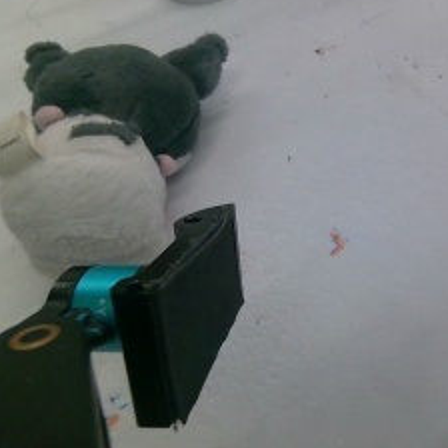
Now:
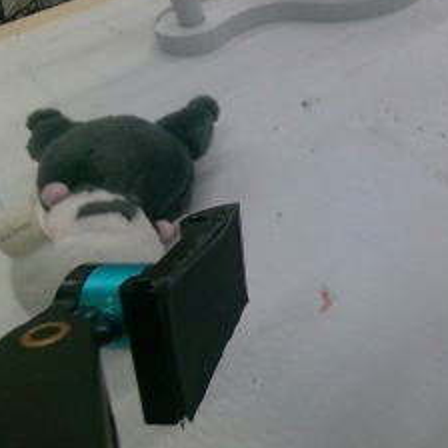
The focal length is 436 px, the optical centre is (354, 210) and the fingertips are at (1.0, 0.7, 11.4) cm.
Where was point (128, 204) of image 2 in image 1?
[126, 129]
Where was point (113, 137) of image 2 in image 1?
[112, 62]
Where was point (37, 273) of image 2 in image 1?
[26, 192]
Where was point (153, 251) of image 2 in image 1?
[152, 179]
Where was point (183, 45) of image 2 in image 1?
out of view
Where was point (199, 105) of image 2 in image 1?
[206, 42]
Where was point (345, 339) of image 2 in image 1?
[356, 283]
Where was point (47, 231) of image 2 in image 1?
[37, 149]
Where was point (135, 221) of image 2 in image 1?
[133, 146]
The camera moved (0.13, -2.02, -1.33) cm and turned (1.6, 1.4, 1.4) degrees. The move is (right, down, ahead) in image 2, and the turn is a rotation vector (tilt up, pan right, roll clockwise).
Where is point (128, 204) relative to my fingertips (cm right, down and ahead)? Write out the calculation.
Match in image 1: (126, 129)
Lens distortion: small
With the camera's turn undone = (126, 129) rotated by (-1.6, -1.4, -1.4) degrees = (112, 146)
Parallax in y = 146 − 204 = -58 px
Pixels from centre = 146 − 210 = -64 px
Depth = (focal length × move down − pixels from centre × move ahead) ÷ parallax = (436 × (-2.02) − (-64) × (-1.33)) ÷ (-58) = (-880.72 − 85.12) ÷ (-58) = -965.84 ÷ (-58) = 16.7 cm
Right of the camera = (x − centre x) × depth ÷ focal length = (128 − 354) × 16.7 ÷ 436 = -8.7 cm
Down from the camera = (y − centre y) × depth ÷ focal length = (204 − 210) × 16.7 ÷ 436 = -0.2 cm
Offset = (right, down, depth) − fingertips = (-8.7, -0.2, 16.7) − (1.0, 0.7, 11.4) = (-9.7, -0.9, 5.3) cm
Between the fingers? no
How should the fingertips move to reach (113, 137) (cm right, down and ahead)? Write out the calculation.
Match in image 1: (112, 62)
Lens distortion: small
With the camera's turn undone = (112, 62) rotated by (-1.6, -1.4, -1.4) degrees = (97, 80)
Parallax in y = 80 − 137 = -57 px
Pixels from centre = 80 − 210 = -130 px
Depth = (focal length × move down − pixels from centre × move ahead) ÷ parallax = (436 × (-2.02) − (-130) × (-1.33)) ÷ (-57) = (-880.72 − 172.9) ÷ (-57) = -1053.62 ÷ (-57) = 18.5 cm
Right of the camera = (x − centre x) × depth ÷ focal length = (113 − 354) × 18.5 ÷ 436 = -10.2 cm
Down from the camera = (y − centre y) × depth ÷ focal length = (137 − 210) × 18.5 ÷ 436 = -3.1 cm
Offset = (right, down, depth) − fingertips = (-10.2, -3.1, 18.5) − (1.0, 0.7, 11.4) = (-11.2, -3.8, 7.1) cm
Between the fingers? no
